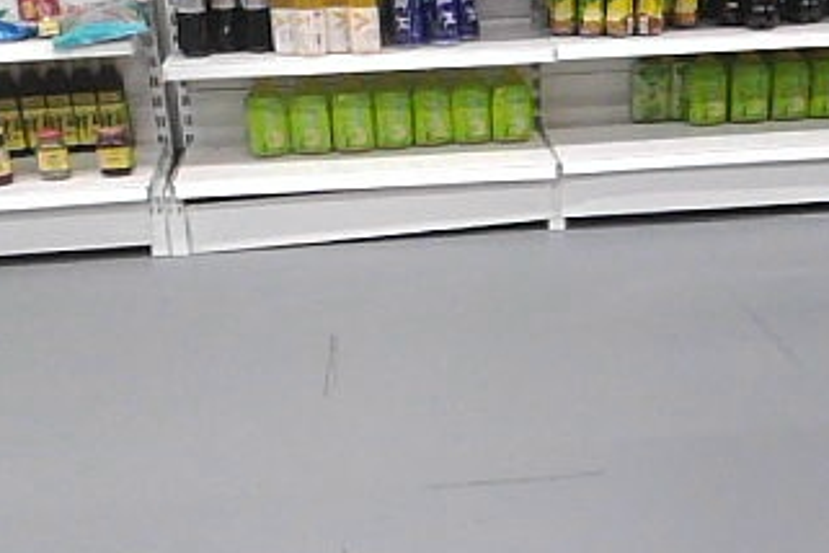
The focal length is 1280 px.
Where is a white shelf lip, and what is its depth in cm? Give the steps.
Pixel: (210, 171)
Edge pixels: (173, 176), (550, 156)
Span in pixels = sqrt((550 - 173)^2 + (176 - 156)^2) = 378 px
Actual span ≈ 90.2 cm
Distance = focal length * actual span / span in pixels = 1280 * 90.2 / 378 = 305.4 cm
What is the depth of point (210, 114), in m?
3.22
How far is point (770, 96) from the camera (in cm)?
328.4
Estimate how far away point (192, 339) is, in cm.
259.6
